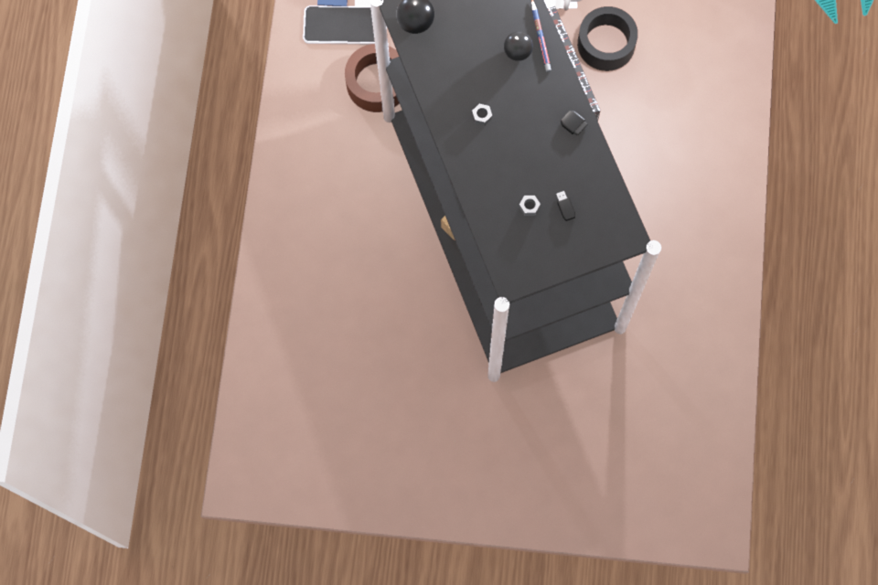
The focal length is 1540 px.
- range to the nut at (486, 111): 7.3 ft
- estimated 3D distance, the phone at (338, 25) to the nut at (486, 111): 2.1 ft
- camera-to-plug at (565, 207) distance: 7.2 ft
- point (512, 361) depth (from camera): 8.5 ft
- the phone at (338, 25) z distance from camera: 9.1 ft
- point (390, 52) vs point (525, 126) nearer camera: point (525, 126)
